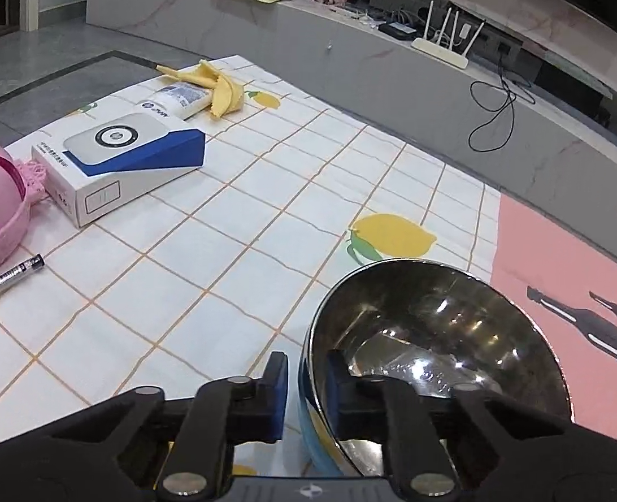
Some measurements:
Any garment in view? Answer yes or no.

No

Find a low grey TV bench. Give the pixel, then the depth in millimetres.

<365, 30>, 1262 millimetres

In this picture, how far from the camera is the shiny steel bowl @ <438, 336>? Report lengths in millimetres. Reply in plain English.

Looks like 211 millimetres.

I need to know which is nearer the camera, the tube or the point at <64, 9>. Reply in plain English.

The tube is closer to the camera.

